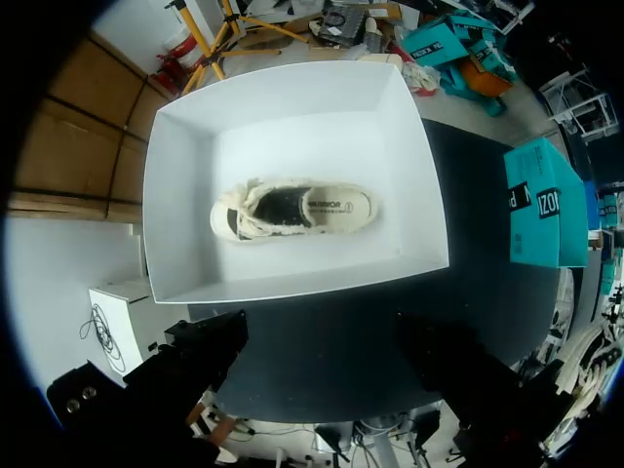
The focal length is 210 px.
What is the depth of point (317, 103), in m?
0.307
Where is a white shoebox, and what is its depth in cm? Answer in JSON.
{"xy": [322, 121], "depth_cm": 34.0}
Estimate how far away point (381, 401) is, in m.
0.347
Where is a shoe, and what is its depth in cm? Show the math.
Pixel: (258, 210)
Endpoints: (291, 180), (295, 234)
Size in the image = sqrt((295 - 291)^2 + (234 - 180)^2) = 54 px
Real size: about 6.9 cm
Distance = focal length * real size / size in the image = 210 * 6.9 / 54 = 26.8 cm
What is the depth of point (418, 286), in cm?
34.7
